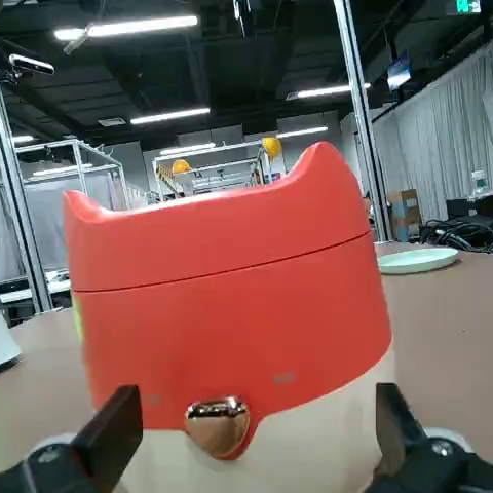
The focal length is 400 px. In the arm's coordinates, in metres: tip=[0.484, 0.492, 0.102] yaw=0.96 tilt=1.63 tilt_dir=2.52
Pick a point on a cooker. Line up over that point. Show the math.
Cooker: at (253, 350)
Where the gripper would land: (262, 387)
Gap right in the picture ~ -0.003 m
Gap up in the picture ~ 0.005 m
Picture right, in the arm's axes = (cos(yaw), sin(yaw)) = (cos(0.96), sin(0.96)) = (0.574, 0.819)
Picture up, in the arm's axes = (-sin(yaw), cos(yaw)) = (-0.819, 0.574)
Move = gap right * picture right + gap up * picture up = -0.003 * (0.574, 0.819) + 0.005 * (-0.819, 0.574) = (-0.006, 0.000) m
New position = tip + move = (0.484, 0.492) + (-0.006, 0.000) = (0.478, 0.492) m
Length of the move = sqrt((-0.006)**2 + 0.000**2) = 0.006 m
Already lined up (within 0.02 m)? 0.006 < 0.02, so yes
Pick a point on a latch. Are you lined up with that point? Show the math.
Latch: at (218, 423)
Where the gripper would land: (262, 387)
Gap right in the picture ~ -0.020 m
Gap up in the picture ~ -0.001 m
Picture right, in the arm's axes = (cos(yaw), sin(yaw)) = (cos(0.96), sin(0.96)) = (0.574, 0.819)
Picture up, in the arm's axes = (-sin(yaw), cos(yaw)) = (-0.819, 0.574)
Move = gap right * picture right + gap up * picture up = -0.020 * (0.574, 0.819) + (-0.001) * (-0.819, 0.574) = (-0.011, -0.017) m
New position = tip + move = (0.484, 0.492) + (-0.011, -0.017) = (0.473, 0.475) m
Length of the move = sqrt((-0.011)**2 + (-0.017)**2) = 0.02025 m
Lined up (within 0.02 m)? 0.02025 >= 0.02, so no
